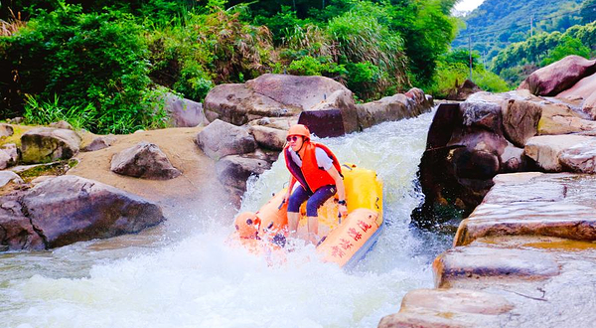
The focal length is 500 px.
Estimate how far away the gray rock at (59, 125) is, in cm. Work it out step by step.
Edges: (48, 124), (73, 127)
Physical span ≈ 36.3 cm
Span in the image = √((73 − 48)² + (127 − 124)²) = 25 px
Depth = focal length × physical span / span in the image = 500 × 36.3 / 25 = 726.0 cm
